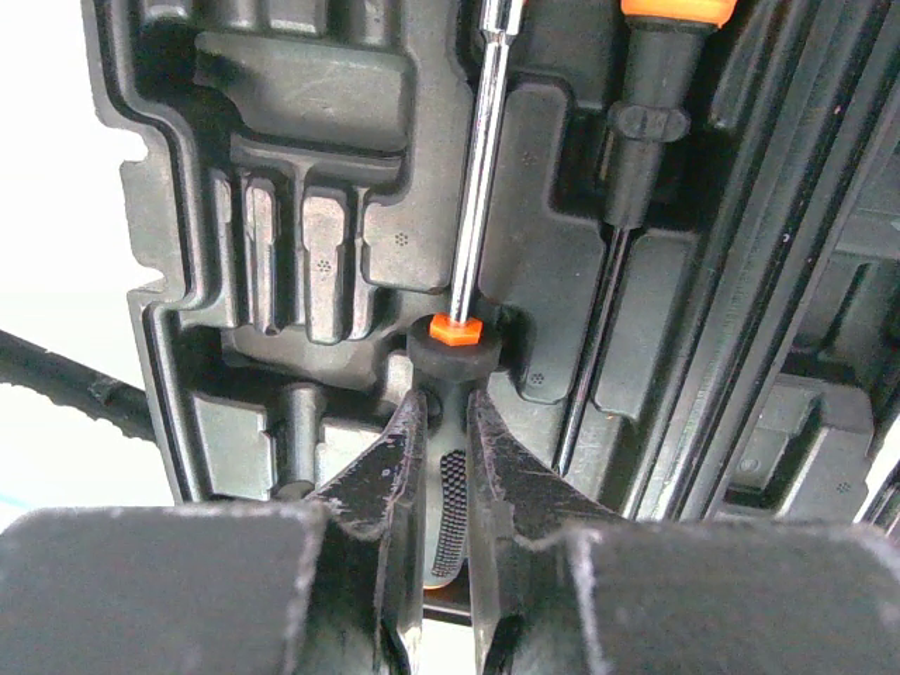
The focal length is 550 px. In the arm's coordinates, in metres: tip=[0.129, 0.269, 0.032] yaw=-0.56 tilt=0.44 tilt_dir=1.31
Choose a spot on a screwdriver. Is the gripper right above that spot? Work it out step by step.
Screwdriver: pixel (670, 28)
Where the gripper would land: (448, 399)
Gap right in the picture ≈ 0.042 m
Gap up in the picture ≈ 0.089 m
Picture right, in the arm's axes = (cos(yaw), sin(yaw)) = (cos(-0.56), sin(-0.56)) = (0.847, -0.531)
Picture up, in the arm's axes = (-sin(yaw), cos(yaw)) = (0.531, 0.847)
Move = gap right × picture right + gap up × picture up = 0.042 × (0.847, -0.531) + 0.089 × (0.531, 0.847) = (0.083, 0.053) m
Target = tip + move = (0.129, 0.269) + (0.083, 0.053) = (0.212, 0.322) m
Length of the move = √(0.083² + 0.053²) = 0.098 m
Lined up (within 0.02 m)? 0.098 ≥ 0.02, so no
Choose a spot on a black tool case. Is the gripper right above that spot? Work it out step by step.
Black tool case: pixel (291, 196)
Where the gripper would land: (448, 399)
Gap right in the picture ≈ -0.040 m
Gap up in the picture ≈ 0.053 m
Picture right, in the arm's axes = (cos(yaw), sin(yaw)) = (cos(-0.56), sin(-0.56)) = (0.847, -0.531)
Picture up, in the arm's axes = (-sin(yaw), cos(yaw)) = (0.531, 0.847)
Move = gap right × picture right + gap up × picture up = -0.040 × (0.847, -0.531) + 0.053 × (0.531, 0.847) = (-0.006, 0.066) m
Target = tip + move = (0.129, 0.269) + (-0.006, 0.066) = (0.123, 0.335) m
Length of the move = √((-0.006)² + 0.066²) = 0.066 m
Lined up (within 0.02 m)? 0.066 ≥ 0.02, so no
